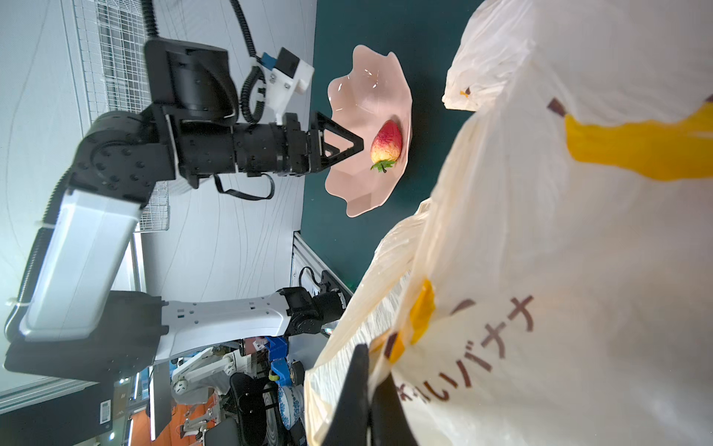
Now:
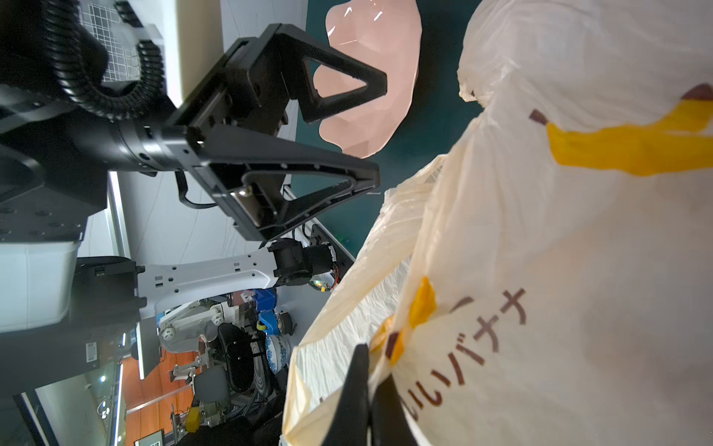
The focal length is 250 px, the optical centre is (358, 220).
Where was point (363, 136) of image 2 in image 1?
[366, 189]
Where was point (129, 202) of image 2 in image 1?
[149, 258]
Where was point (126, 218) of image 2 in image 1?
[146, 273]
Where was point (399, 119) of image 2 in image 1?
[399, 173]
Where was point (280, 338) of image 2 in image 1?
[292, 389]
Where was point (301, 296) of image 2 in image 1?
[313, 344]
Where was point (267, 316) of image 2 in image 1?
[280, 366]
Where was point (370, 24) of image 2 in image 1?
[368, 90]
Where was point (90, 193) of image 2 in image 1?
moved
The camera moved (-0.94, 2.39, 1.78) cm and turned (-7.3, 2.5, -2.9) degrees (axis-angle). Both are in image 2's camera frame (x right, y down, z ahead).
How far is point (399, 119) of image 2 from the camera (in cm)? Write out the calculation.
In image 1: (399, 173)
Lens distortion: small
Without the rotation = (399, 173) rotated by (7.3, -2.5, 2.9) degrees = (392, 141)
Shift in y = 141 - 119 = 22 px
Pixels from centre = 141 - 220 = -79 px
Depth = (focal length * move down - pixels from centre * move ahead) / shift = (250 * 2.39 - (-79) * 1.78) / 22 = (597.5 - (-140.62)) / 22 = 738.12 / 22 = 33.6 cm
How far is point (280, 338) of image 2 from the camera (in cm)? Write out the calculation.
In image 1: (292, 389)
Lens distortion: small, but non-square pixels can throw off triangulation
Depth ≈ 94.1 cm
